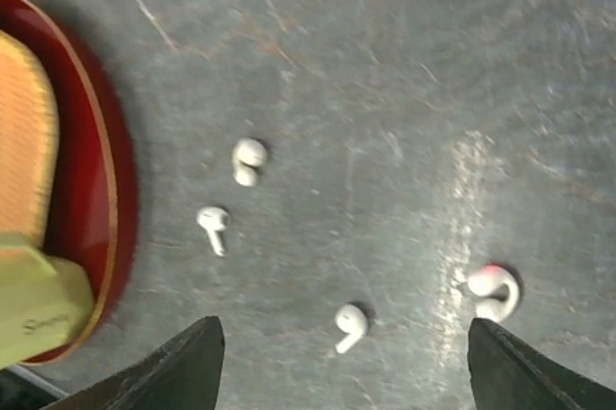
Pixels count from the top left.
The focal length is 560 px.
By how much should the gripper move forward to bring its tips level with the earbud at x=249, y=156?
around 17.3 centimetres
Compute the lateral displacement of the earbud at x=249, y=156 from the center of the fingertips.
left by 5.7 centimetres
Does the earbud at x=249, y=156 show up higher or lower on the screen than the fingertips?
higher
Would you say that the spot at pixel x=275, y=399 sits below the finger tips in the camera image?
yes
